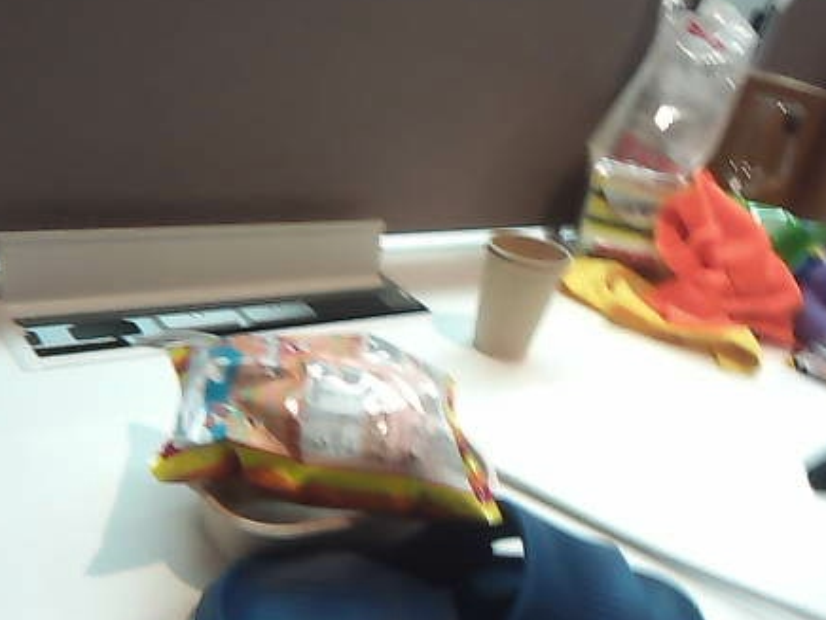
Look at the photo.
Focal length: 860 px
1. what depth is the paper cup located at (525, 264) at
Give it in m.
About 0.724m.
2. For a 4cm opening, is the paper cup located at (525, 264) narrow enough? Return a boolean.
false
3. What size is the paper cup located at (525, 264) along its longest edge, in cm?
11.3cm.
